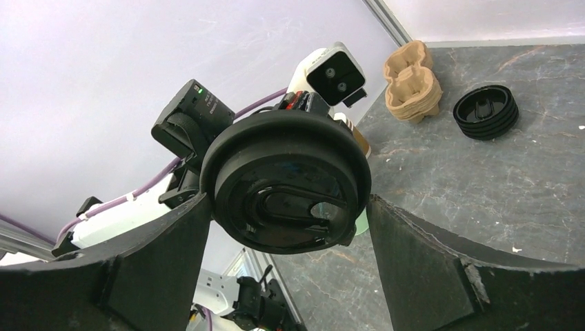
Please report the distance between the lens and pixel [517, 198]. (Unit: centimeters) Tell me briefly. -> Approximately 44.1 centimetres.
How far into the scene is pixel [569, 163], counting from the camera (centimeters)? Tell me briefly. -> Maybe 41.5 centimetres.
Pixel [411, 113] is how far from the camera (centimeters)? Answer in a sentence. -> Its depth is about 62.2 centimetres.
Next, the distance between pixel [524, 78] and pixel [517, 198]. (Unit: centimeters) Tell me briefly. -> Best guess: 24.2 centimetres.
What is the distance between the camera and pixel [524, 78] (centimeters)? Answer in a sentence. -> It's 53.3 centimetres away.
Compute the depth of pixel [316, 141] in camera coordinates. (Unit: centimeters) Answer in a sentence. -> The depth is 13.1 centimetres.
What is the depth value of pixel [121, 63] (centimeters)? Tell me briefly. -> Approximately 66.3 centimetres.
